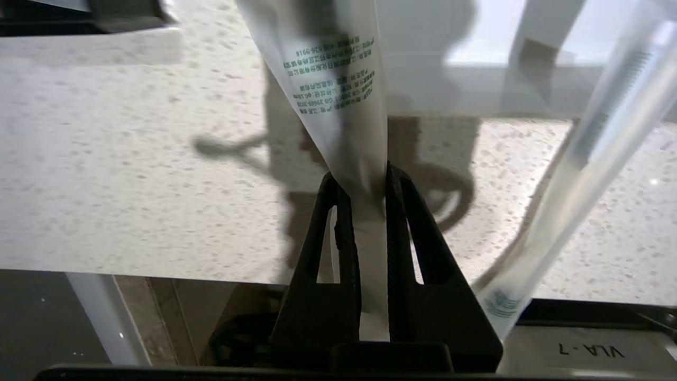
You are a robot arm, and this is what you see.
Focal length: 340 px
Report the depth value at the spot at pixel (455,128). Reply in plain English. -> As far as I can tell, the spot at pixel (455,128) is 7.6 inches from the camera.
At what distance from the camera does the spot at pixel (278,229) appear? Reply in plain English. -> Seen from the camera, the spot at pixel (278,229) lies at a depth of 9.1 inches.
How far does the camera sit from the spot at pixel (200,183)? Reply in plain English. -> The image puts the spot at pixel (200,183) at a depth of 8.6 inches.
